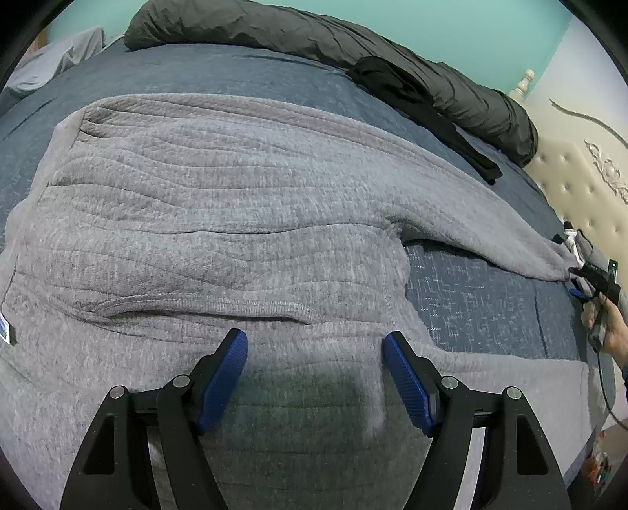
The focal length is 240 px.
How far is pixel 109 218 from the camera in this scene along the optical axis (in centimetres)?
9.4

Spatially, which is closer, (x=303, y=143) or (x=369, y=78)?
(x=303, y=143)

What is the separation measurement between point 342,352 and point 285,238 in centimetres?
6.6

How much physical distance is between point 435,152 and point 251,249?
17.44 inches

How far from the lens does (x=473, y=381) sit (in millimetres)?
124

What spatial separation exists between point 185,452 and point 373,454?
8.6 centimetres

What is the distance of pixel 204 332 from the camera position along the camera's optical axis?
0.106 metres

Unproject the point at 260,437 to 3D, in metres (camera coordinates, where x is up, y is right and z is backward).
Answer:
(-0.071, -0.023, -0.084)

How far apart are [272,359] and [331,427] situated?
42 mm

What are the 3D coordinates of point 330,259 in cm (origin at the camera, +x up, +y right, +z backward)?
(0.5, 0.9, -13.0)

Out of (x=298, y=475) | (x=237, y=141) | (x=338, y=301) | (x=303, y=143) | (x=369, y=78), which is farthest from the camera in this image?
(x=369, y=78)

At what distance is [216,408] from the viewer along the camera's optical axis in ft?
0.233

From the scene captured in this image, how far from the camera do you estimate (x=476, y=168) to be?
455 mm

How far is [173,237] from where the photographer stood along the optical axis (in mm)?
108

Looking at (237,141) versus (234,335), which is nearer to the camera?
(234,335)

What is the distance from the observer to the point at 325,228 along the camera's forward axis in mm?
139

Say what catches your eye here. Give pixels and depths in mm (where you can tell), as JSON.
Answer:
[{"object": "blue bedspread", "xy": [483, 302], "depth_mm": 192}, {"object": "padded headboard", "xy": [581, 188]}, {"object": "black garment", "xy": [424, 102], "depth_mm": 497}, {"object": "grey ribbed sweater", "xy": [220, 220], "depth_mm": 126}, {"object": "dark grey rolled duvet", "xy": [353, 43]}]

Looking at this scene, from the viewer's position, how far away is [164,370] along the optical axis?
9.0 cm
